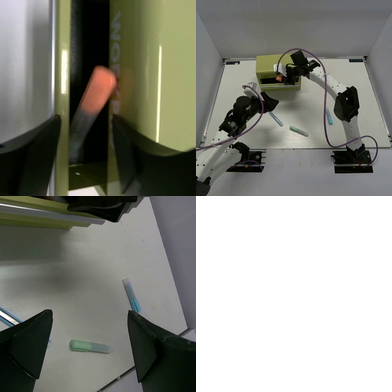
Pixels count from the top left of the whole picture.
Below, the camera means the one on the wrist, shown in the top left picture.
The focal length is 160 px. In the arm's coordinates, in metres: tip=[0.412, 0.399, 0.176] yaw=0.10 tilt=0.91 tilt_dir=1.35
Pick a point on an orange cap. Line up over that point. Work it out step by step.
Orange cap: pixel (99, 88)
Going straight down, the gripper lands at: (81, 116)
Gap right in the picture ≈ 0.011 m
Gap up in the picture ≈ 0.028 m
Picture right, in the arm's axes = (cos(yaw), sin(yaw)) = (cos(0.10), sin(0.10)) = (0.995, 0.100)
Picture up, in the arm's axes = (-sin(yaw), cos(yaw)) = (-0.100, 0.995)
Move = gap right × picture right + gap up × picture up = 0.011 × (0.995, 0.100) + 0.028 × (-0.100, 0.995) = (0.008, 0.029) m
Goal = tip + move = (0.412, 0.399) + (0.008, 0.029) = (0.420, 0.428) m
Length of the move = √(0.008² + 0.029²) = 0.030 m
Lined up before moving (within 0.02 m)? 0.030 ≥ 0.02, so no
